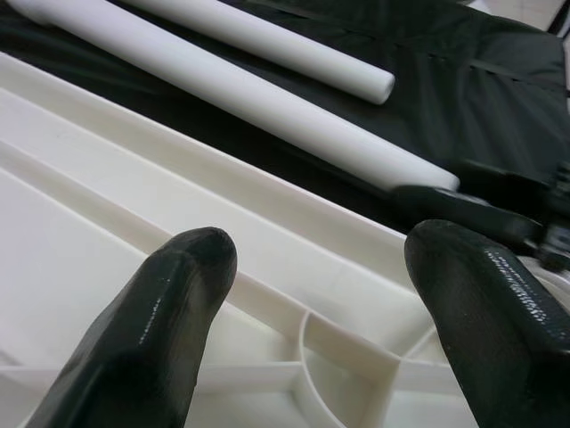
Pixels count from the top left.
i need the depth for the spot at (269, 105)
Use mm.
around 247 millimeters
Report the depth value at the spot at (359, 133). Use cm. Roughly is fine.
around 24 centimeters
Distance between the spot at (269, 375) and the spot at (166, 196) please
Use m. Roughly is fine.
around 0.10 meters
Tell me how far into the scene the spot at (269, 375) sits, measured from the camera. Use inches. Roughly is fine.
around 5 inches
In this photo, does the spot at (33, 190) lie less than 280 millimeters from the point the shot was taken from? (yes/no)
yes
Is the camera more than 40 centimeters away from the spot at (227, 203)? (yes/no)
no
